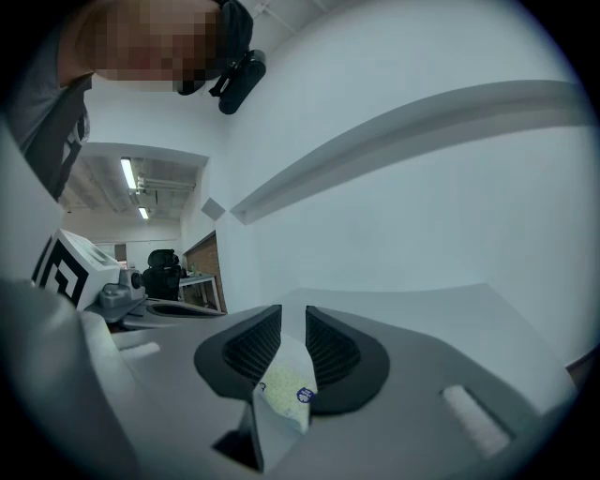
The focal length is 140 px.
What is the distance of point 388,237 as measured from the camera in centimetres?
59.6

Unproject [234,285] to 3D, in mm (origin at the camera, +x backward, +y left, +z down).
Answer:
(-1244, 599, 455)

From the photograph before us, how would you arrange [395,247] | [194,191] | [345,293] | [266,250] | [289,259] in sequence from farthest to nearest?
1. [194,191]
2. [266,250]
3. [289,259]
4. [345,293]
5. [395,247]

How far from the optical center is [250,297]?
1.32m

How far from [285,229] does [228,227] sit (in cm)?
64.0

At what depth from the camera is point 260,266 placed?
50.49 inches

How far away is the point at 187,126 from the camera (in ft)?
3.58

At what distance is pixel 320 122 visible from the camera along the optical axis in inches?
23.94

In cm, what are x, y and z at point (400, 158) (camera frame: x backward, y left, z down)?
(-52.6, -48.2, -36.9)

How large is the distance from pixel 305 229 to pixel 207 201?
1.07m

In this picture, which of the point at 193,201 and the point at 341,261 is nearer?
the point at 341,261

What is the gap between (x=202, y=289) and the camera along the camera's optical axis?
114.80 inches

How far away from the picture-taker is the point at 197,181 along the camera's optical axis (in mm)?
2683

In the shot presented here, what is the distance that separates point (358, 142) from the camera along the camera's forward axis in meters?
0.61

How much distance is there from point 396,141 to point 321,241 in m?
0.68

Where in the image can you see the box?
(282, 395)

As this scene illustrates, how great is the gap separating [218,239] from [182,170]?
2.71m

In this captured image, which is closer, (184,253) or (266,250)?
(266,250)
